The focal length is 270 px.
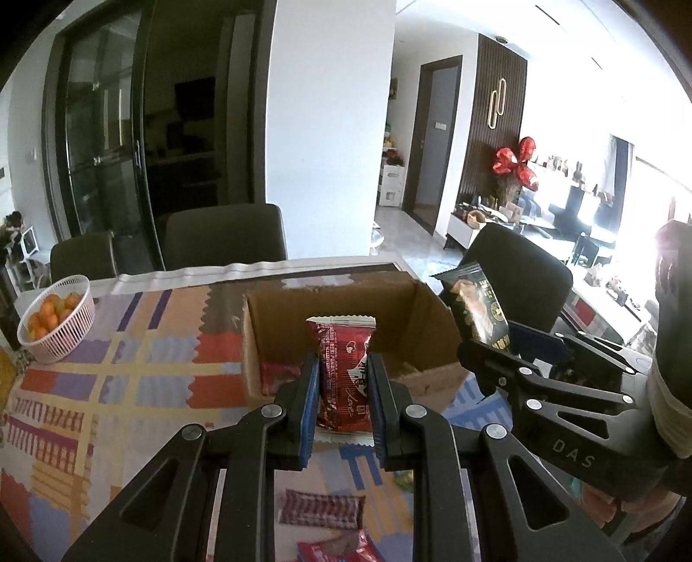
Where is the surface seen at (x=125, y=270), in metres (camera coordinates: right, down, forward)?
(-1.513, -0.165, 1.391)

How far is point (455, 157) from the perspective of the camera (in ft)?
7.13

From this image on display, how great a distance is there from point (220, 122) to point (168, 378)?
4.698 ft

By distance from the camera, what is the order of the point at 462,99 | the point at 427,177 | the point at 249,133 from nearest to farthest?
the point at 249,133, the point at 462,99, the point at 427,177

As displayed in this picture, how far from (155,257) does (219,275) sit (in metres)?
1.20

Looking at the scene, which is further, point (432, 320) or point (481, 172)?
point (481, 172)

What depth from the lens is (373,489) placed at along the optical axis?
253mm

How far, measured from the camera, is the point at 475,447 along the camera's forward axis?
6.1cm

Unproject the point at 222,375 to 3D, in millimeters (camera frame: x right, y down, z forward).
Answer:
(-188, 126, 370)

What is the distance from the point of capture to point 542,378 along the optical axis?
3.78 inches

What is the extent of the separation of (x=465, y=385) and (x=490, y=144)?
2531 millimetres

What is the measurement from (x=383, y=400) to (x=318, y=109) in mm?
1335

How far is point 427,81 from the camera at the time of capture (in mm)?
2433

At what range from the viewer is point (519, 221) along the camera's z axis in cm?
226.5

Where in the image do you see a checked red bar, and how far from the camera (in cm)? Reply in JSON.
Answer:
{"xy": [321, 509], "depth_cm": 22.4}

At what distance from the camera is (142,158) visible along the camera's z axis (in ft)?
3.36

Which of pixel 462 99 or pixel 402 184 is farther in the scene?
pixel 402 184

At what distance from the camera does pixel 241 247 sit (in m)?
0.72
